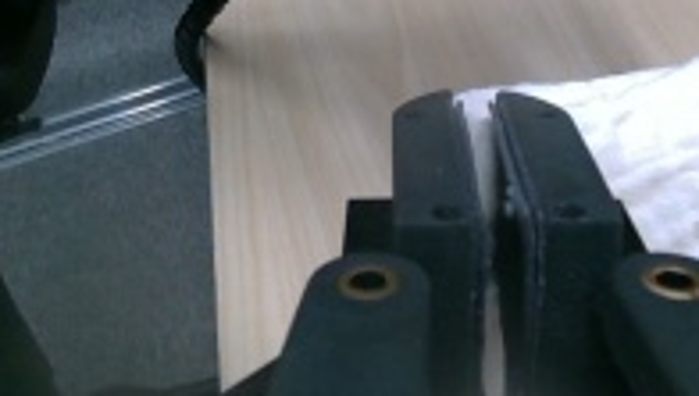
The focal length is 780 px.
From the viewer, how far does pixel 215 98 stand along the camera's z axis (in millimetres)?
303

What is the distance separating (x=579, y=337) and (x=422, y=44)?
0.226 meters

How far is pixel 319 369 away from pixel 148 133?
1286 millimetres

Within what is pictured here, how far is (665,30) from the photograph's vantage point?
0.881 ft

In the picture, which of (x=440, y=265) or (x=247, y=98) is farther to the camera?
(x=247, y=98)

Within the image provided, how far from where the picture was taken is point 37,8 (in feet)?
0.968

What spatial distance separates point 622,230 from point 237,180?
0.206m

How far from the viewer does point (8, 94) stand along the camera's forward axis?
0.903 feet

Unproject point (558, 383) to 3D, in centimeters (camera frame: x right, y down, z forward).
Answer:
(2.1, 1.9, 8.0)

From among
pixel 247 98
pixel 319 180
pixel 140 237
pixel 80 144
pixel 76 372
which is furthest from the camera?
pixel 80 144

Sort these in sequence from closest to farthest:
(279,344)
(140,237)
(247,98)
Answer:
(279,344), (247,98), (140,237)

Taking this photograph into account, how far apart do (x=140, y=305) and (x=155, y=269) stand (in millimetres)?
55

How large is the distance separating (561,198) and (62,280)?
115.6cm

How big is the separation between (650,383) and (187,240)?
1.104m

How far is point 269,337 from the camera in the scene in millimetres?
230

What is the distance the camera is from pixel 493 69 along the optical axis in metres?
0.276

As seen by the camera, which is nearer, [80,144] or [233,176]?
[233,176]

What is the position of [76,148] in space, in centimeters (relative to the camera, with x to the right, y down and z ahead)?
(-44.9, -8.6, 131.7)

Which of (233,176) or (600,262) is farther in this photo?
(233,176)

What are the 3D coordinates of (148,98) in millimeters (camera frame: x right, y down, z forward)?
(-346, -175, 1356)

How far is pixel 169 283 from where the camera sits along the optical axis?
1.098 meters

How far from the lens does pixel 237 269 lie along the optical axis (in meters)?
0.248

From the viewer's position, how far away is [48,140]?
1.349 m
